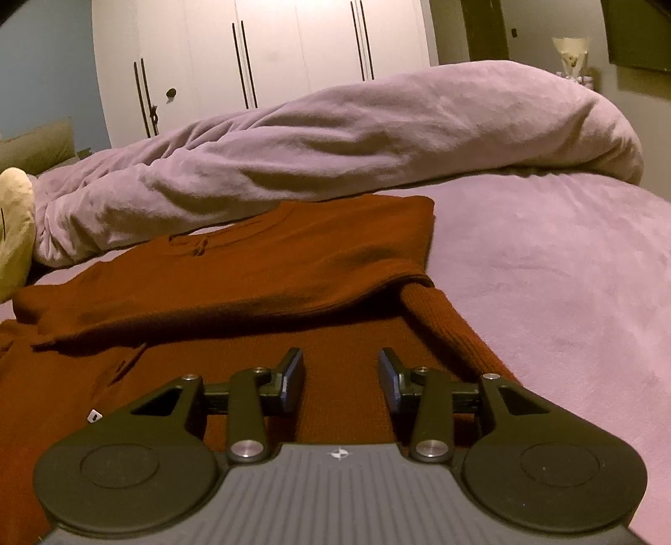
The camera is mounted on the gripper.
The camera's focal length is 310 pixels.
Quick one: depth of the spot at [574, 351] (millimeters)? Tell me briefly.
Answer: Depth: 134 millimetres.
What distance is there between the spot at [554, 55] and the spot at [543, 62] (millimeters)? Answer in a sentence.
Answer: It comes to 190 millimetres.
Given the bed at pixel [545, 273] and the spot at [149, 48], return the one farther from the camera. Answer in a sentence.
Answer: The spot at [149, 48] is more distant.
